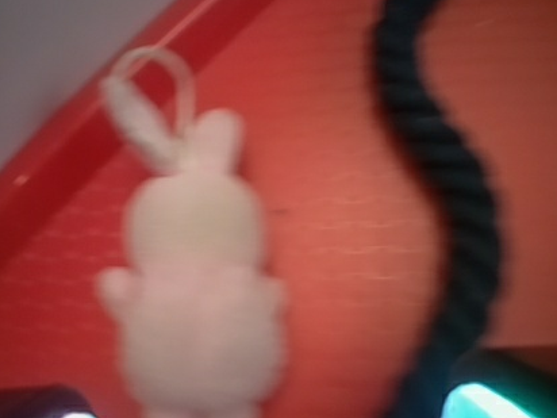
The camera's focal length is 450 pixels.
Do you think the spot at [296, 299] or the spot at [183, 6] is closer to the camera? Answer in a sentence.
The spot at [296, 299] is closest.
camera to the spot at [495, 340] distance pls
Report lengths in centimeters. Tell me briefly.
Around 13.2 cm.
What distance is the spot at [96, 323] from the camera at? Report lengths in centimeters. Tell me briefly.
14.9 cm from the camera.
